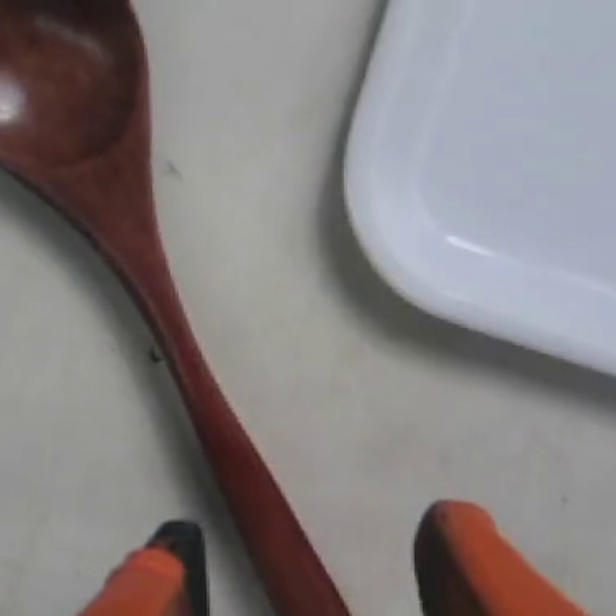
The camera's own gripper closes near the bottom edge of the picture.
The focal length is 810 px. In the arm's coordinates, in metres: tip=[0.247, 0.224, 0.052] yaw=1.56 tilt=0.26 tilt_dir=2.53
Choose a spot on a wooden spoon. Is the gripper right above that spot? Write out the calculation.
Wooden spoon: pixel (45, 77)
Spot straight below the gripper: (276, 479)
Gap right in the image ~ -0.046 m
Gap up in the image ~ 0.081 m
Image right, in the arm's axes = (cos(yaw), sin(yaw)) = (cos(1.56), sin(1.56)) = (0.011, 1.000)
Image up, in the arm's axes = (-sin(yaw), cos(yaw)) = (-1.000, 0.011)
Move = gap right * image right + gap up * image up = -0.046 * (0.011, 1.000) + 0.081 * (-1.000, 0.011) = (-0.082, -0.045) m
New position = tip + move = (0.247, 0.224) + (-0.082, -0.045) = (0.165, 0.179) m
Distance to move = sqrt((-0.082)**2 + (-0.045)**2) = 0.094 m
Lined up (within 0.02 m)? 0.094 >= 0.02, so no
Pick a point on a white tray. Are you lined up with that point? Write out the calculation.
White tray: pixel (595, 181)
Spot straight below the gripper: (276, 479)
Gap right in the image ~ 0.073 m
Gap up in the image ~ 0.066 m
Image right, in the arm's axes = (cos(yaw), sin(yaw)) = (cos(1.56), sin(1.56)) = (0.011, 1.000)
Image up, in the arm's axes = (-sin(yaw), cos(yaw)) = (-1.000, 0.011)
Move = gap right * image right + gap up * image up = 0.073 * (0.011, 1.000) + 0.066 * (-1.000, 0.011) = (-0.065, 0.074) m
New position = tip + move = (0.247, 0.224) + (-0.065, 0.074) = (0.182, 0.298) m
Distance to move = sqrt((-0.065)**2 + 0.074**2) = 0.098 m
Lined up (within 0.02 m)? 0.098 >= 0.02, so no
